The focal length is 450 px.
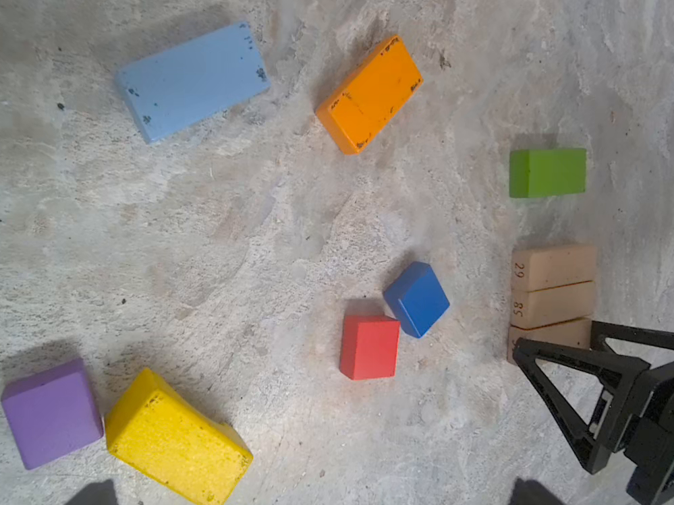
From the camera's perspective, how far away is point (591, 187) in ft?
1.19

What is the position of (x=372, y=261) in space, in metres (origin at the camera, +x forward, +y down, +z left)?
(0.264, 0.005, -0.020)

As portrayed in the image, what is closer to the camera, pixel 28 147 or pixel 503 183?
pixel 28 147

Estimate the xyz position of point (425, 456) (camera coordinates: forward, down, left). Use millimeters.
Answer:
(302, 125, -57)

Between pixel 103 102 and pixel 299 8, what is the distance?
105 millimetres

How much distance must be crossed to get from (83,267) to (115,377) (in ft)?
0.16

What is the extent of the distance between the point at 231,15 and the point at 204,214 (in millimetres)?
88

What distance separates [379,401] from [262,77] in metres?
0.19

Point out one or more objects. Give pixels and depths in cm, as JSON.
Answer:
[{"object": "yellow brick", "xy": [178, 440], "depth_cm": 18.8}]

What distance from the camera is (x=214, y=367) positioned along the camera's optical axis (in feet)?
0.73

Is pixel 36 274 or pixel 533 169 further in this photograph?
pixel 533 169

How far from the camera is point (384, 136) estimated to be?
0.26 metres

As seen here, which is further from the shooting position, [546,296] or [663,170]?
[663,170]

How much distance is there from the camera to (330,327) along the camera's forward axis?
254mm

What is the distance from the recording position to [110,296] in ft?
0.64

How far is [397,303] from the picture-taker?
0.26 meters

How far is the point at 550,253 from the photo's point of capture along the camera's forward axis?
12.70 inches

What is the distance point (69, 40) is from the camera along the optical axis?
0.17 meters
